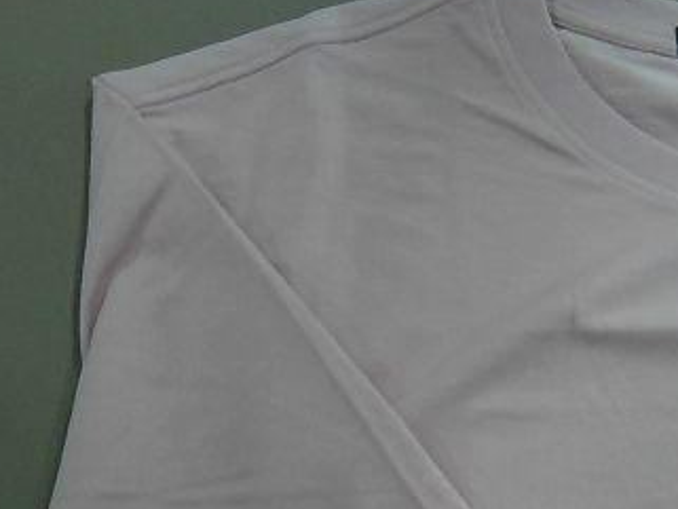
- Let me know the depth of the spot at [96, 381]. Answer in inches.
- 10.5 in.
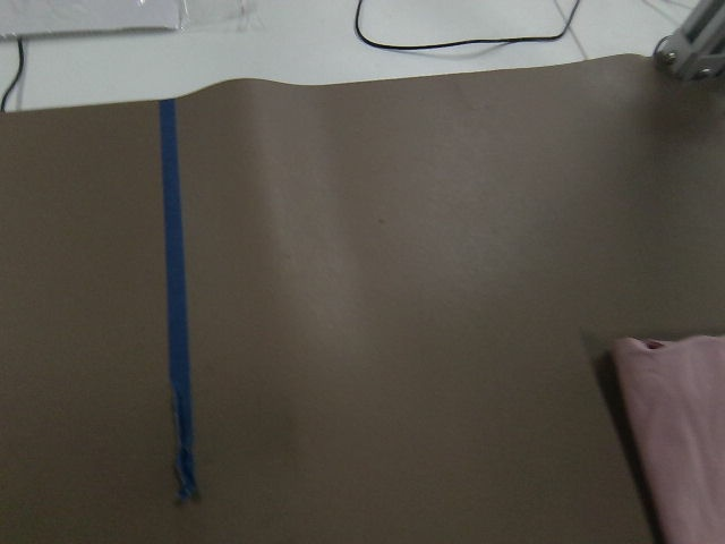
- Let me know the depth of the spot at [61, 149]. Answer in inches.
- 12.6 in.
